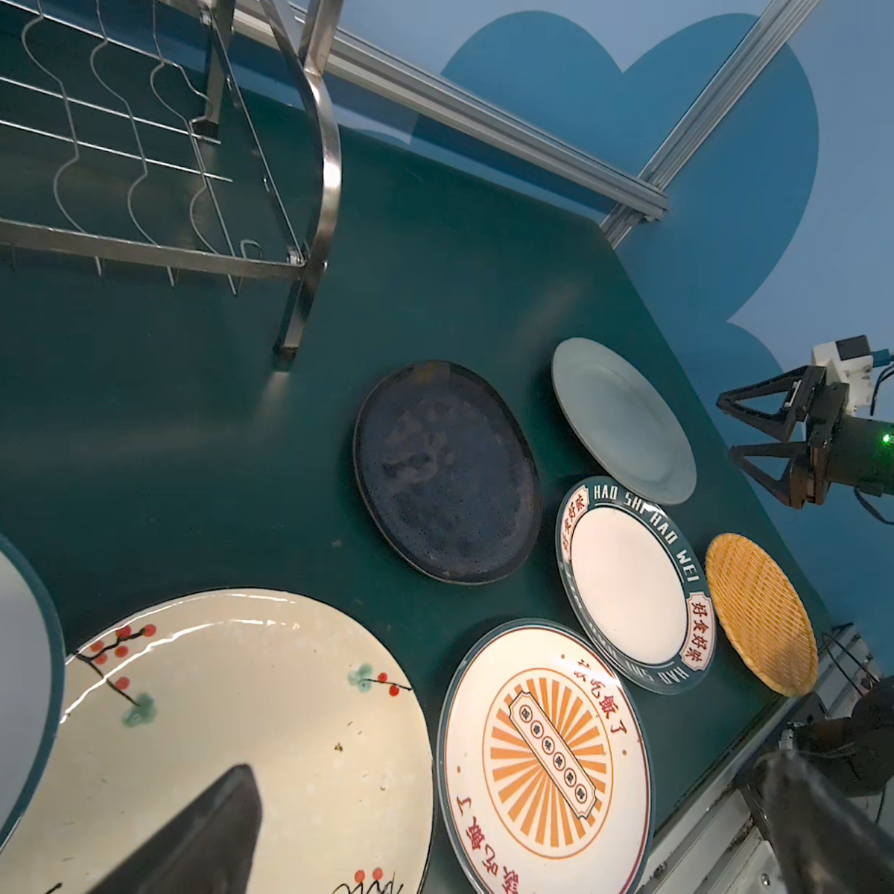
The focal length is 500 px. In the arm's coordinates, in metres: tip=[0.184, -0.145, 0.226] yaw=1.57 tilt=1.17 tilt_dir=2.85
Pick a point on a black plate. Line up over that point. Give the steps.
Black plate: at (444, 463)
Going straight down, the gripper lands at: (257, 841)
Offset right in the image ≈ 0.075 m
Offset up in the image ≈ 0.236 m
Image right, in the arm's axes = (cos(yaw), sin(yaw)) = (cos(1.57), sin(1.57)) = (0.001, 1.000)
Image up, in the arm's axes = (-sin(yaw), cos(yaw)) = (-1.000, 0.001)
Move = offset right × image right + offset up × image up = 0.075 × (0.001, 1.000) + 0.236 × (-1.000, 0.001) = (-0.236, 0.075) m
Target = tip + move = (0.184, -0.145) + (-0.236, 0.075) = (-0.052, -0.070) m
Length of the move = √((-0.236)² + 0.075²) = 0.248 m
Lined up to begin with (within 0.02 m)? 0.248 ≥ 0.02, so no
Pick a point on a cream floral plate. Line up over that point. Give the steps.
Cream floral plate: at (231, 678)
Going straight down, the gripper lands at: (257, 841)
Offset right in the image ≈ -0.031 m
Offset up in the image ≈ 0.065 m
Image right, in the arm's axes = (cos(yaw), sin(yaw)) = (cos(1.57), sin(1.57)) = (0.001, 1.000)
Image up, in the arm's axes = (-sin(yaw), cos(yaw)) = (-1.000, 0.001)
Move = offset right × image right + offset up × image up = -0.031 × (0.001, 1.000) + 0.065 × (-1.000, 0.001) = (-0.065, -0.031) m
Target = tip + move = (0.184, -0.145) + (-0.065, -0.031) = (0.119, -0.176) m
Length of the move = √((-0.065)² + (-0.031)²) = 0.072 m
Lined up to begin with (within 0.02 m)? 0.072 ≥ 0.02, so no
